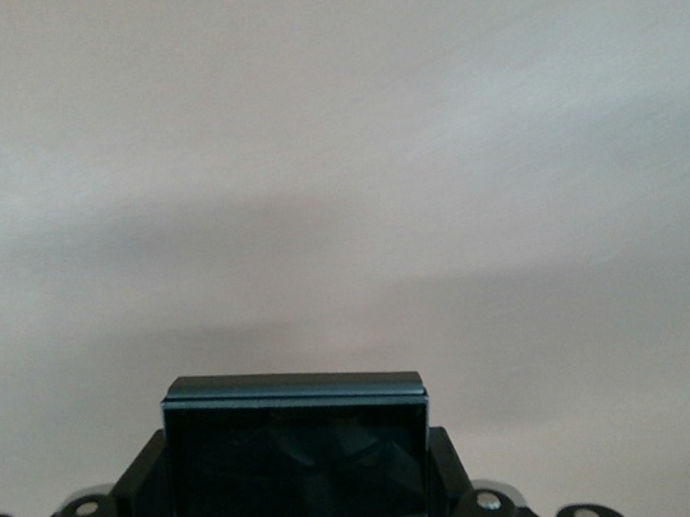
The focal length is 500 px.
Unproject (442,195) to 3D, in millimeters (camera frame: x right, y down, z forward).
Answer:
(49, -31, 250)

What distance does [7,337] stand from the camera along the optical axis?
0.854 ft

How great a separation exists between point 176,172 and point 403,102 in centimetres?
11.7

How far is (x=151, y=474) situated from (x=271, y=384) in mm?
39

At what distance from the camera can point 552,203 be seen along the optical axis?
251mm

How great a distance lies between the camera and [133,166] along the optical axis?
0.25m

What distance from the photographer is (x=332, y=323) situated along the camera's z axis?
26.1 centimetres

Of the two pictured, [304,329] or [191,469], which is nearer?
[191,469]

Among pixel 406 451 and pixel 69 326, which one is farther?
pixel 69 326

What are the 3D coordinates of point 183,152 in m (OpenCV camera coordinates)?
(-0.081, -0.053, 0.245)

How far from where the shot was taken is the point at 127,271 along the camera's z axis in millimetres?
255

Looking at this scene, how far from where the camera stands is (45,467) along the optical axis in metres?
0.27

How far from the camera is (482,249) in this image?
25.4 cm

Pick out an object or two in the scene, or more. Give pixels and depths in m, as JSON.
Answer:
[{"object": "phone", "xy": [294, 465], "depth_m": 0.136}]

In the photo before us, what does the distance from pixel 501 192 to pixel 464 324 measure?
7.1 centimetres

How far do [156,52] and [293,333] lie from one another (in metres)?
0.15

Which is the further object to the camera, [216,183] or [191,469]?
[216,183]

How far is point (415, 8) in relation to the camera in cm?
23.5
